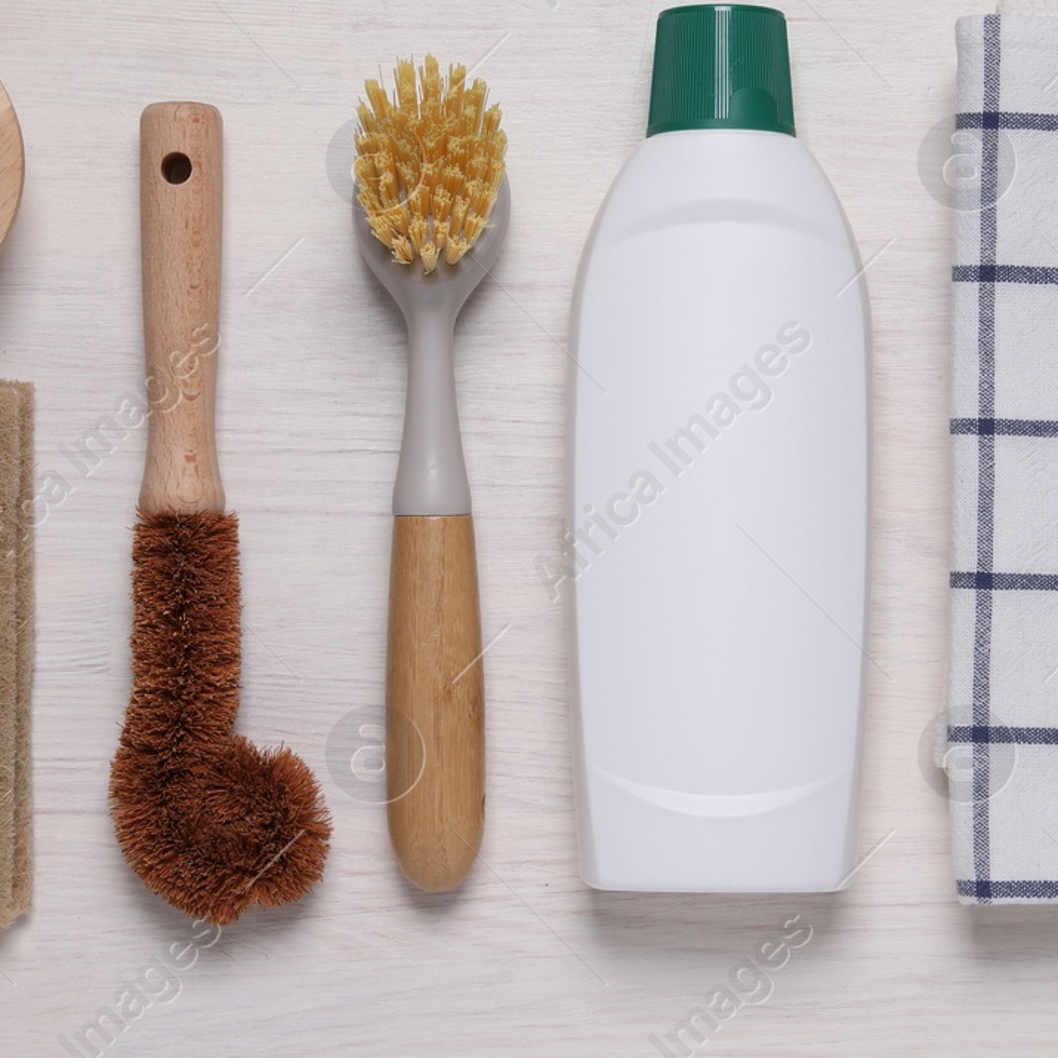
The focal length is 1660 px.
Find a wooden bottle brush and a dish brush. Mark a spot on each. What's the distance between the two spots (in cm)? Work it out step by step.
Wooden bottle brush: pixel (193, 586), depth ~ 48.7 cm
Dish brush: pixel (431, 494), depth ~ 48.4 cm
Offset in the image plane ~ 7.6 cm
Depth offset = 48.7 - 48.4 = 0.3 cm
Total distance = sqrt(offset in the image plane**2 + depth offset**2) = sqrt(7.6**2 + 0.3**2) = 7.6 cm
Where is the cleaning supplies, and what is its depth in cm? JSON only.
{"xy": [718, 487], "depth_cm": 47.2}
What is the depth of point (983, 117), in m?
0.487
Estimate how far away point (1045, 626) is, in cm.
49.2
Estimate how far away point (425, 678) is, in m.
0.479
